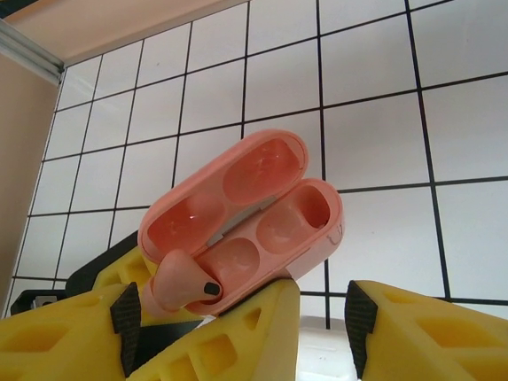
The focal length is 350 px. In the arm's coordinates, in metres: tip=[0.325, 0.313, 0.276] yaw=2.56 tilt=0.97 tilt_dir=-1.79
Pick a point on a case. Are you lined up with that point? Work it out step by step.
Case: at (252, 222)
Where the gripper would land if lowered straight down: (264, 303)
Gap right in the picture ≈ -0.002 m
Gap up in the picture ≈ 0.025 m
Picture right, in the arm's axes = (cos(yaw), sin(yaw)) = (cos(2.56), sin(2.56)) = (-0.836, 0.549)
Picture up, in the arm's axes = (-sin(yaw), cos(yaw)) = (-0.549, -0.836)
Move = gap right × picture right + gap up × picture up = -0.002 × (-0.836, 0.549) + 0.025 × (-0.549, -0.836) = (-0.012, -0.022) m
Goal = tip + move = (0.325, 0.313) + (-0.012, -0.022) = (0.313, 0.291) m
Length of the move = √((-0.012)² + (-0.022)²) = 0.025 m
Lined up (within 0.02 m)? 0.025 ≥ 0.02, so no
